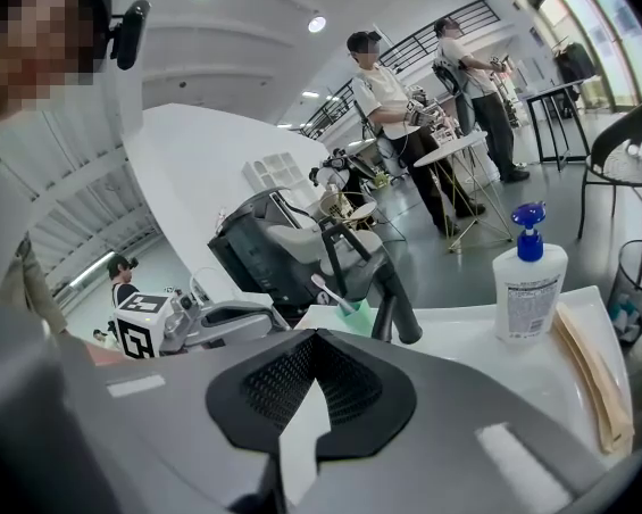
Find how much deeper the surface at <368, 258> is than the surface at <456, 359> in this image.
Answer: Around 0.60 m, I think.
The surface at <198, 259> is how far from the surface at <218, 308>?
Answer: Roughly 1.42 m in a straight line.
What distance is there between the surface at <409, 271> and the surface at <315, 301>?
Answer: Close to 0.78 m.
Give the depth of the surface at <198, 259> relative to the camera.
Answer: Depth: 1.31 m.
